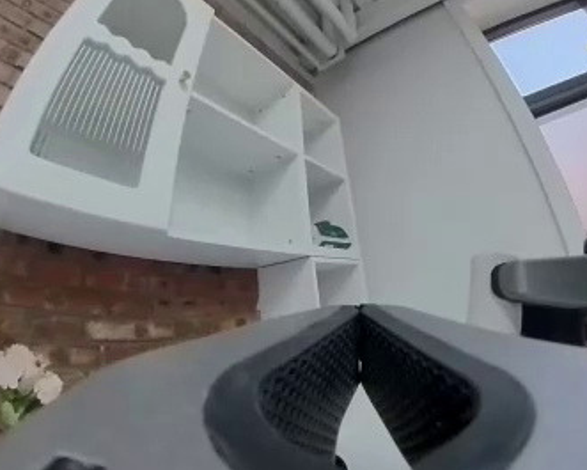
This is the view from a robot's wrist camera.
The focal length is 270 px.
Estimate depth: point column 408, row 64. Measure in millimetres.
1282 millimetres

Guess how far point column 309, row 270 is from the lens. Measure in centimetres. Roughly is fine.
79 centimetres

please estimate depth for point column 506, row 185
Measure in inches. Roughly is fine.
36 inches

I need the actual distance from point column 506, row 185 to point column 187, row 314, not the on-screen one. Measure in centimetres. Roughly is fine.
129 centimetres

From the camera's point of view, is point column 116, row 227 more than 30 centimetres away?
yes

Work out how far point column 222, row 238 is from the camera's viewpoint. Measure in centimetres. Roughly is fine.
58 centimetres

